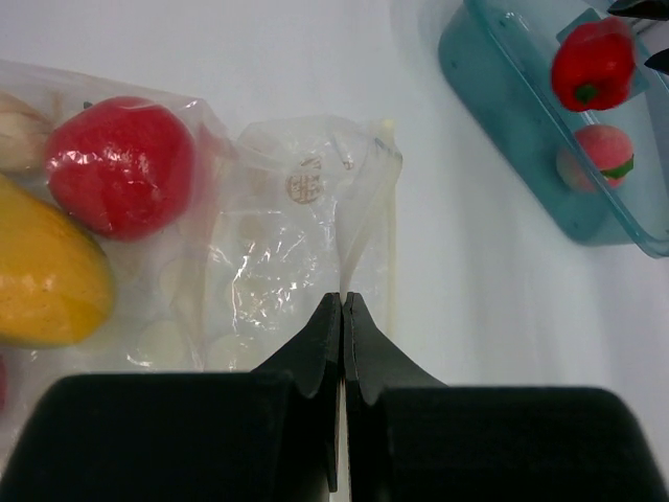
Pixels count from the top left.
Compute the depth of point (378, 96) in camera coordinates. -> Around 38.6 centimeters.
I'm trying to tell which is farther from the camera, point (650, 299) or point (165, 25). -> Point (650, 299) is farther.
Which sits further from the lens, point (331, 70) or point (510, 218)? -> It would be point (510, 218).
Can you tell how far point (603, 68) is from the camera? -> Its depth is about 39.5 centimeters.
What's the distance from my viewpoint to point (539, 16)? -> Somewhere near 51.3 centimeters.
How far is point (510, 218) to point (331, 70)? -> About 23.6 centimeters.
